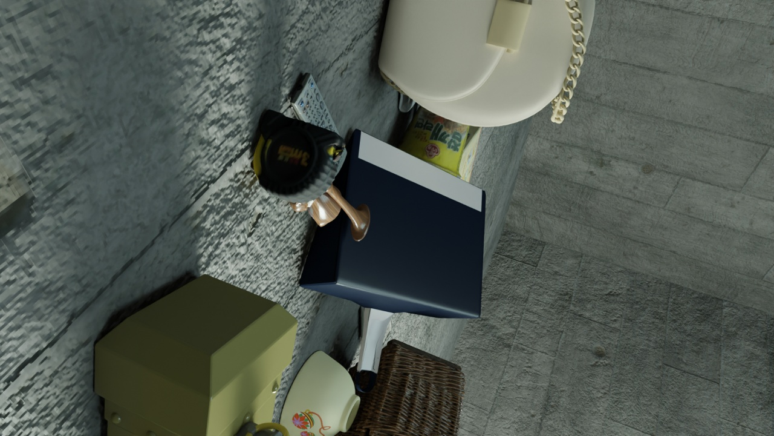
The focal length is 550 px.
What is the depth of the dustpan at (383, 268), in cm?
66.4
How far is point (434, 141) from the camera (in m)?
0.711
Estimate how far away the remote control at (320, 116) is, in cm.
52.1
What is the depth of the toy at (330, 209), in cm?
53.1
